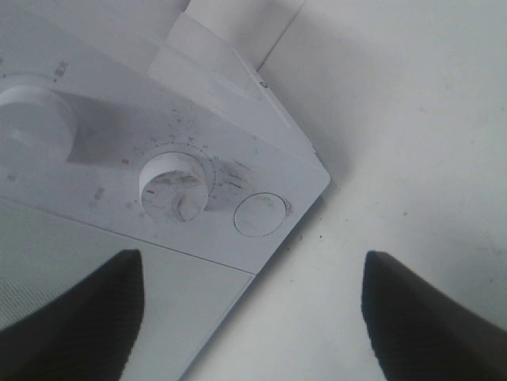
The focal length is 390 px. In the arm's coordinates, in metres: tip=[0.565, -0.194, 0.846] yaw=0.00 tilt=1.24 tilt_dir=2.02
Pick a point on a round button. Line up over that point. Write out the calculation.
Round button: pixel (261, 213)
Where the gripper would land: (451, 342)
Error right in the picture: about -0.076 m
Error up in the picture: about 0.088 m
Picture right, in the arm's axes = (cos(yaw), sin(yaw)) = (cos(0.00), sin(0.00)) = (1.000, 0.000)
Picture up, in the arm's axes = (-sin(yaw), cos(yaw)) = (0.000, 1.000)
Move = error right * picture right + error up * picture up = -0.076 * (1.000, 0.000) + 0.088 * (0.000, 1.000) = (-0.076, 0.088) m
New position = tip + move = (0.565, -0.194) + (-0.076, 0.088) = (0.489, -0.106) m
Length of the move = sqrt((-0.076)^2 + 0.088^2) = 0.116 m
Lined up to begin with (within 0.02 m)? 0.116 >= 0.02, so no
